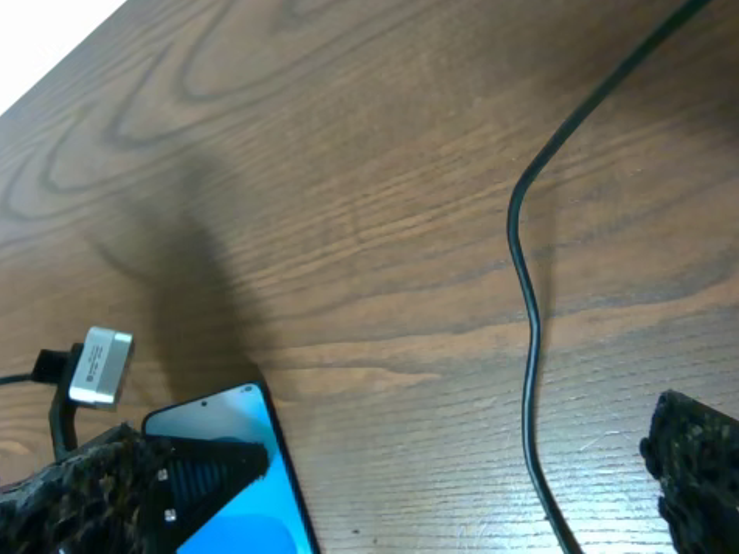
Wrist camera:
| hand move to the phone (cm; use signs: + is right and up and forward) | -7, -21, 15 |
